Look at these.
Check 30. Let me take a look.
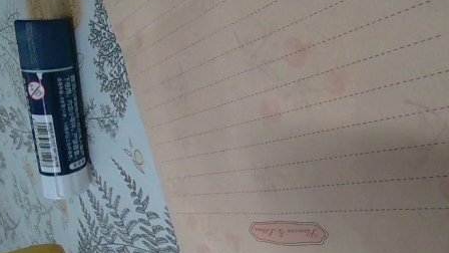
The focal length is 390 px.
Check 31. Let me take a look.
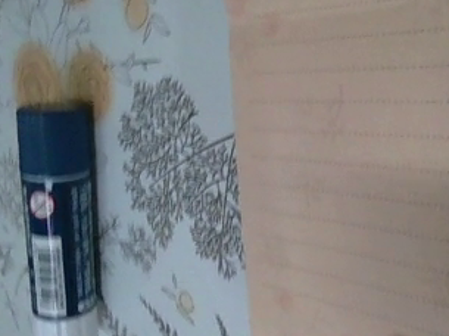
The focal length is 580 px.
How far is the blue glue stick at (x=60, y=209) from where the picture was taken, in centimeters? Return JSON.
{"result_cm": 21}
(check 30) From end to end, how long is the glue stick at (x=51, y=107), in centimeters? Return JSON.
{"result_cm": 10}
